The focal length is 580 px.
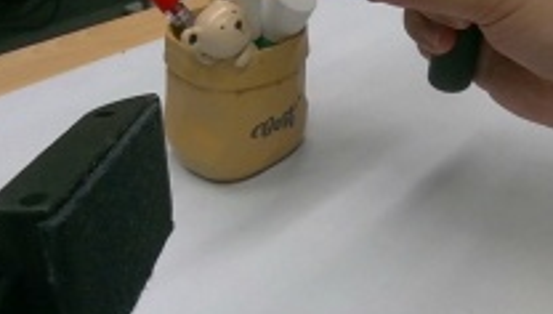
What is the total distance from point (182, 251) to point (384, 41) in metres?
0.263

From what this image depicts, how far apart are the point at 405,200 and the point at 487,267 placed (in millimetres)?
60

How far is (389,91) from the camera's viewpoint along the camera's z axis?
0.404 m

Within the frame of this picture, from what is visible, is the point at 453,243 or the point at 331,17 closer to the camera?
the point at 453,243

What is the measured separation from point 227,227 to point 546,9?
18.3 centimetres

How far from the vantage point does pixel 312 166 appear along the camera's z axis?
0.341 metres

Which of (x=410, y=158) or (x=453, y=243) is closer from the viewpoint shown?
(x=453, y=243)

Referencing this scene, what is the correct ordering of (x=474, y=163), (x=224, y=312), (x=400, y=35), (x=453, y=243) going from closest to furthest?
(x=224, y=312) < (x=453, y=243) < (x=474, y=163) < (x=400, y=35)

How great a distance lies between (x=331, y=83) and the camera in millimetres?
416

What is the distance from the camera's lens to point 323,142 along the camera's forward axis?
0.360m

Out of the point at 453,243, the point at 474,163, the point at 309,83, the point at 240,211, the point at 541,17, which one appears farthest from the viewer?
the point at 309,83

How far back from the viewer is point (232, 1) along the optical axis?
0.279 m

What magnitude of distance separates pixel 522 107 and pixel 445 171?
6.4 centimetres

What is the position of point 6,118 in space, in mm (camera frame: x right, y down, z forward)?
(-173, -25, 392)

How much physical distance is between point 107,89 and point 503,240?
28.5cm

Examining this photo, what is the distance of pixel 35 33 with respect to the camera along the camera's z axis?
6.329 feet

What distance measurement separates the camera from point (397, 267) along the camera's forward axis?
276mm

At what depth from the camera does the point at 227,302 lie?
26.5 centimetres

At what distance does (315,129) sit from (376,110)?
47mm

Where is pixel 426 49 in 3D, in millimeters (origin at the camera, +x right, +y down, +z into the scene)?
(74, -53, 278)

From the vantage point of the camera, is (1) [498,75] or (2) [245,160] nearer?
(1) [498,75]

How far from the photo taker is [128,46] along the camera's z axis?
0.504 metres

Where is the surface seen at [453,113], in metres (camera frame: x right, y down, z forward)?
(0.120, -0.030, 0.381)
